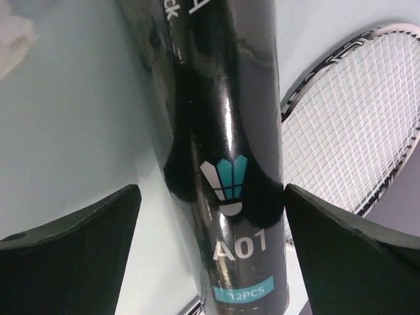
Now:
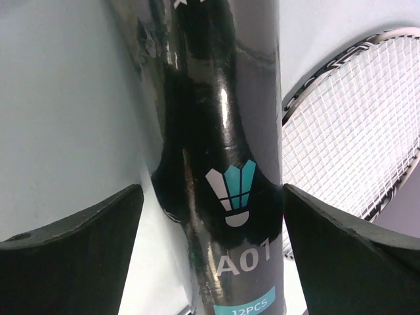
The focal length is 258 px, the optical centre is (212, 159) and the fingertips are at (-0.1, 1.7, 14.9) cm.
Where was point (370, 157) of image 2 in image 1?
[368, 147]
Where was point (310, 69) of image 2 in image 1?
[310, 64]
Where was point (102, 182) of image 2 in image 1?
[107, 176]
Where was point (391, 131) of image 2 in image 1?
[386, 122]
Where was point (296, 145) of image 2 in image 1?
[298, 136]
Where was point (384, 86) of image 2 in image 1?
[379, 79]
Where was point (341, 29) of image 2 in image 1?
[338, 26]
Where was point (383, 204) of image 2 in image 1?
[381, 192]
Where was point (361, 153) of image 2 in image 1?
[359, 143]
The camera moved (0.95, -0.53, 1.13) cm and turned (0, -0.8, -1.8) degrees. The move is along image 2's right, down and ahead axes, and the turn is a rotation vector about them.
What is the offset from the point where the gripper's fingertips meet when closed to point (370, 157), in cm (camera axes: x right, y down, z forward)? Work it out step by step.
Match in image 1: (368, 147)
Lens distortion: small
Corrected for the turn = (368, 147) rotated by (0, 0.8, 1.8) degrees = (373, 152)
Parallax in y = 152 - 157 = -5 px, too small to triangulate
Depth by eye ≈ 25.8 cm
Right of the camera ≈ 16.0 cm
Down from the camera ≈ -0.2 cm
From the fingertips = (right, down, depth) - fingertips = (16.0, -0.2, 25.8) - (-0.1, 1.7, 14.9) = (16.1, -1.9, 10.9) cm
Would closing now pinch that exact spot? no
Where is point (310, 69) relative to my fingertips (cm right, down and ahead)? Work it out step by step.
Match in image 1: (310, 64)
Lens distortion: small
Corrected for the turn = (310, 64) rotated by (0, 0.8, 1.8) degrees = (317, 67)
Parallax in x = 317 - 310 = 7 px, too small to triangulate
Depth by eye ≈ 18.0 cm
Right of the camera = (x - centre x) * depth / focal length = (310 - 212) * 18.0 / 258 = 6.8 cm
Down from the camera = (y - centre y) * depth / focal length = (69 - 159) * 18.0 / 258 = -6.3 cm
From the fingertips = (right, down, depth) - fingertips = (6.8, -6.3, 18.0) - (-0.1, 1.7, 14.9) = (6.9, -8.0, 3.1) cm
Would closing now pinch that exact spot? no
